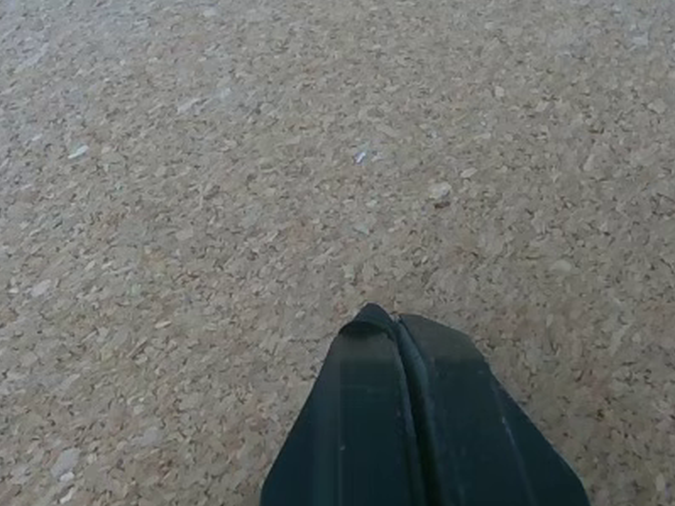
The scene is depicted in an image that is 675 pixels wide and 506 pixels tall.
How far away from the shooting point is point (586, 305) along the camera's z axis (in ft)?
0.350

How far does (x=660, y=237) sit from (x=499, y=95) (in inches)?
1.79

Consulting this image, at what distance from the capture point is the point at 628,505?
0.286 ft

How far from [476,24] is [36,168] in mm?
103

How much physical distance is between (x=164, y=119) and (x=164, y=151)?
10mm

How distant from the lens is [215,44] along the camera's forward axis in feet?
0.533

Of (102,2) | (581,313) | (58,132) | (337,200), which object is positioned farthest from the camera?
(102,2)

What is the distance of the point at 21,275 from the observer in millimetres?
124

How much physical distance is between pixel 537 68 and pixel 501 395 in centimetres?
9.1

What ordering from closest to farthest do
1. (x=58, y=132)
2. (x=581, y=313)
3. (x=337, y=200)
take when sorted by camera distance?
(x=581, y=313) → (x=337, y=200) → (x=58, y=132)

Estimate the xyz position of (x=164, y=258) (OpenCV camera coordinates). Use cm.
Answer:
(-3.1, 0.1, 12.3)

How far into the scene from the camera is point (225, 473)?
3.79 inches

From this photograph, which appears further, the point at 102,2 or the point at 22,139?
the point at 102,2

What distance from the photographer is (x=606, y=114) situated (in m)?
0.133

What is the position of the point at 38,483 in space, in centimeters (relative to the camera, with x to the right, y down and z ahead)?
(-4.5, 3.5, 9.9)

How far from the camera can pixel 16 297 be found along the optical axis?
0.121 meters

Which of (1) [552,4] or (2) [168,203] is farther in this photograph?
(1) [552,4]

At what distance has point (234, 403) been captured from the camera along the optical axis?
0.338 feet

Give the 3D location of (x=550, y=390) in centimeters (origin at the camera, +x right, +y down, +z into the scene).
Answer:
(3.2, 2.1, 9.8)

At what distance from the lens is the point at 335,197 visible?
0.417ft

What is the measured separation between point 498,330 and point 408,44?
77mm

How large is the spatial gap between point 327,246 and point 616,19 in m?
0.089

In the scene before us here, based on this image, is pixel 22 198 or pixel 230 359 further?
pixel 22 198
